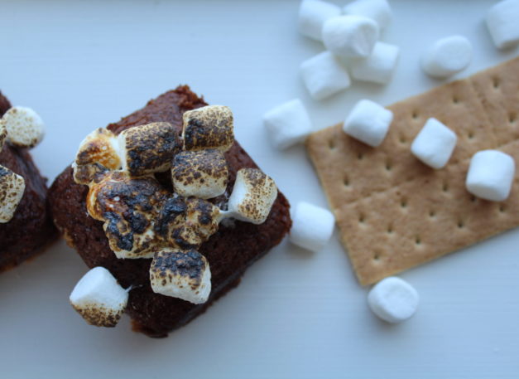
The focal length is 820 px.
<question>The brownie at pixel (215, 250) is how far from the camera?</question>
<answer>25.5 cm</answer>
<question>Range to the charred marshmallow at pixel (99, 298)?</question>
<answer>24.7 cm</answer>
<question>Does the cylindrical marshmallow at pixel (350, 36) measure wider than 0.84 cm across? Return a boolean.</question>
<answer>True</answer>
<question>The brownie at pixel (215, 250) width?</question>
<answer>6.8 cm</answer>
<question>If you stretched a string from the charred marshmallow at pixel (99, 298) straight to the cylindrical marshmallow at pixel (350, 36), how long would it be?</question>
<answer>12.1 cm</answer>
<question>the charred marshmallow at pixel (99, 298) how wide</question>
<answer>1.8 cm</answer>
